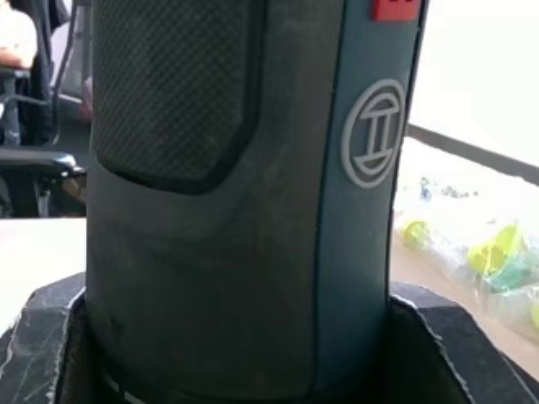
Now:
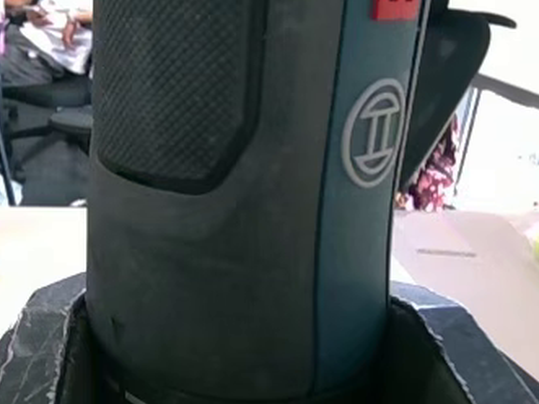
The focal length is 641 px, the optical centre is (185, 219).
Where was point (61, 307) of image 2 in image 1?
on the gripper
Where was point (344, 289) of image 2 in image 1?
on the gripper
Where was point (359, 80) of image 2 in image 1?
on the gripper
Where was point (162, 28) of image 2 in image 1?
on the gripper
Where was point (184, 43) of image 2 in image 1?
on the gripper
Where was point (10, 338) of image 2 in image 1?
on the gripper
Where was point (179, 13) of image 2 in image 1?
on the gripper
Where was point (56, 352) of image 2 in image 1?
on the gripper
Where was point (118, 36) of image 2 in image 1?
on the gripper
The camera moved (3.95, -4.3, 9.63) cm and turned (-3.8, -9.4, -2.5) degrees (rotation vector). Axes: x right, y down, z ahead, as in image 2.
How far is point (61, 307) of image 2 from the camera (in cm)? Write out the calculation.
Match in image 1: it moves with the camera, so can't triangulate
Depth by eye ≈ 8.0 cm
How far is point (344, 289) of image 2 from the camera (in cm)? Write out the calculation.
Match in image 1: it moves with the camera, so can't triangulate
Depth by eye ≈ 6.8 cm
